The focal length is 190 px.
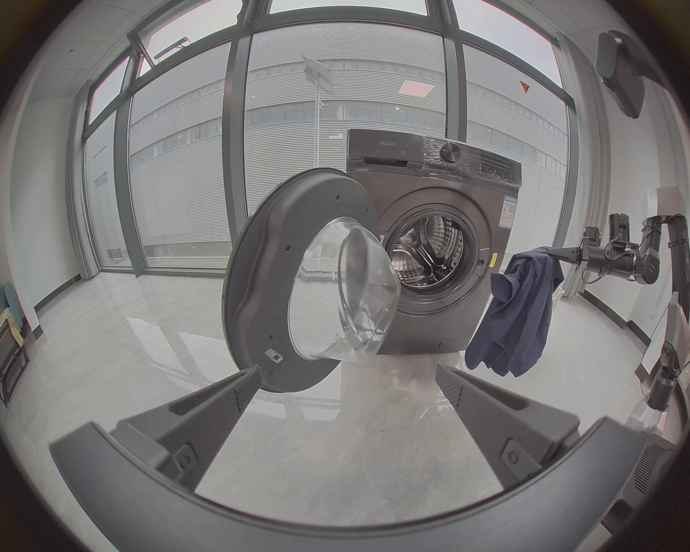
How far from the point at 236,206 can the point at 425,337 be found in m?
1.37

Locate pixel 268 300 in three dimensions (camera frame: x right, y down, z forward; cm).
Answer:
(-9.4, 3.1, 21.9)

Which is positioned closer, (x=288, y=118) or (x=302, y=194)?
(x=302, y=194)

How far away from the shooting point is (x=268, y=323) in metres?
0.23

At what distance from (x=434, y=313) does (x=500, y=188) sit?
1.629 feet

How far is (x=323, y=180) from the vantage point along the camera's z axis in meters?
0.25

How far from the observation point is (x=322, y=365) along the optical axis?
0.38 metres

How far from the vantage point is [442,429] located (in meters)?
0.47

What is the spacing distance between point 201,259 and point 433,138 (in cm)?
178.2

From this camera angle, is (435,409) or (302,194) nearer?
(302,194)

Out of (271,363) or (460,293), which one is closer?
(271,363)

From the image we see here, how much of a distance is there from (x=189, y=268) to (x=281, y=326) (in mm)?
1764

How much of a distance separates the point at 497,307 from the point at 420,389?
1.466 feet

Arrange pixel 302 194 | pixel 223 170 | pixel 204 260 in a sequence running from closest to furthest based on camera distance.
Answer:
pixel 302 194 → pixel 223 170 → pixel 204 260

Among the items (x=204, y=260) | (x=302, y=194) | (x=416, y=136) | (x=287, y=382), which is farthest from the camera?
(x=204, y=260)

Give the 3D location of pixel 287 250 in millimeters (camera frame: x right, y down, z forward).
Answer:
(-72, -31, 227)

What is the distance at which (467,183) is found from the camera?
46.2 cm

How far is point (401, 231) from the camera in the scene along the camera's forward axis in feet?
1.80

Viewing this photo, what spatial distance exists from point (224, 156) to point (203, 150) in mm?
315

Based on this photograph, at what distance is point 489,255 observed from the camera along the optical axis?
559 mm

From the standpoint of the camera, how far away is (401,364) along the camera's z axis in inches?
29.16

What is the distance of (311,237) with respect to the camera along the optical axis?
0.26m

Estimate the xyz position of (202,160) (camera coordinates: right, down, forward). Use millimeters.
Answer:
(-1061, -858, 1036)
